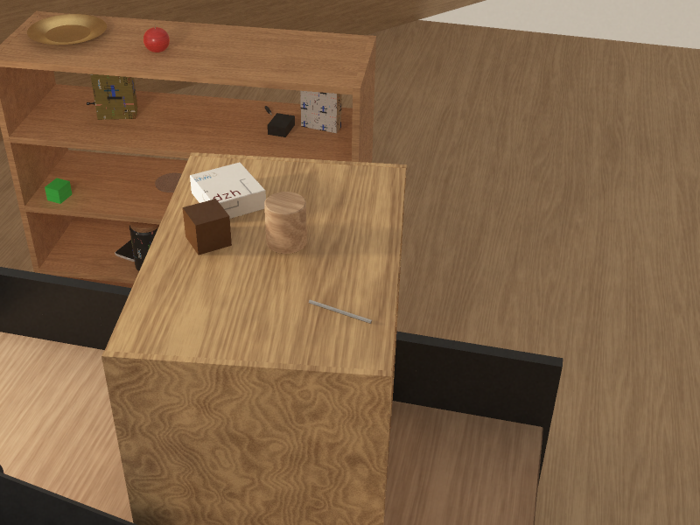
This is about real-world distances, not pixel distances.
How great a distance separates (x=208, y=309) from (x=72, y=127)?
1.55 m

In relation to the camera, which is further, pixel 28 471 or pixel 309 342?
pixel 28 471

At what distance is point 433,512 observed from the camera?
4.442ft

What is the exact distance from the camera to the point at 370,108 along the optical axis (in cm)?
242.2

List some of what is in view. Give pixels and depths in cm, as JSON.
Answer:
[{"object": "box", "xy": [229, 189], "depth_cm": 115.8}, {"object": "cylinder", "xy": [285, 222], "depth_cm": 107.1}]

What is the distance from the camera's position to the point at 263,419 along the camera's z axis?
3.240 ft

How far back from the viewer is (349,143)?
236.5 centimetres

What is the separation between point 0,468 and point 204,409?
1.395ft

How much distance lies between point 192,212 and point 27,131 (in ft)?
4.83

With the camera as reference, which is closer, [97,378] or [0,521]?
[0,521]

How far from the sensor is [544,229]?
357.4cm

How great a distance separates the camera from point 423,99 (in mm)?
4424

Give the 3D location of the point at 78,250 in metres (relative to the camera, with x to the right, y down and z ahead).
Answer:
(-0.774, -0.034, 2.688)

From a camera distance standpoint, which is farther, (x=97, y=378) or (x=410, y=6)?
(x=410, y=6)

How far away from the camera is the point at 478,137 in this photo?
413.6cm

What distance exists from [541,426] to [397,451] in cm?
23.6

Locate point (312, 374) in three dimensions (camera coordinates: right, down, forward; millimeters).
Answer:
(-37, 112, 943)

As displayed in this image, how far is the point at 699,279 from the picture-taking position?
333.9 centimetres
